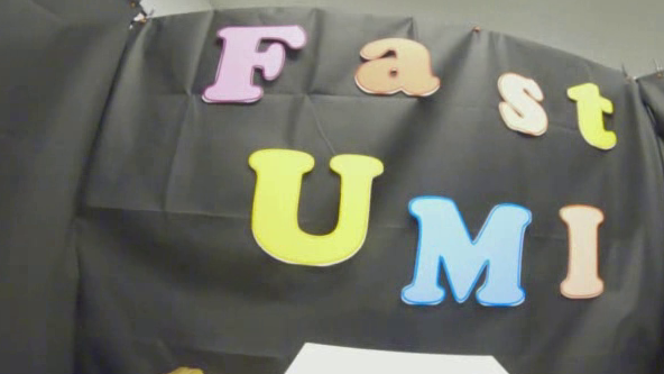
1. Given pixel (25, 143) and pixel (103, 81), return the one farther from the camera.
pixel (103, 81)
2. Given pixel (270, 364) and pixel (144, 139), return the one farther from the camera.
pixel (144, 139)
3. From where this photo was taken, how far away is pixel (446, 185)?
37.6 inches or so.
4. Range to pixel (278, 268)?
The camera is 34.3 inches from pixel (278, 268).
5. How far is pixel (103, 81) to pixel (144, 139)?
About 11.5 inches, straight-line.
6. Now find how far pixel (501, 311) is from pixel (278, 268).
That's roughly 24.8 inches.
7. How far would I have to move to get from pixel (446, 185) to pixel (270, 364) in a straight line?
I get 28.3 inches.
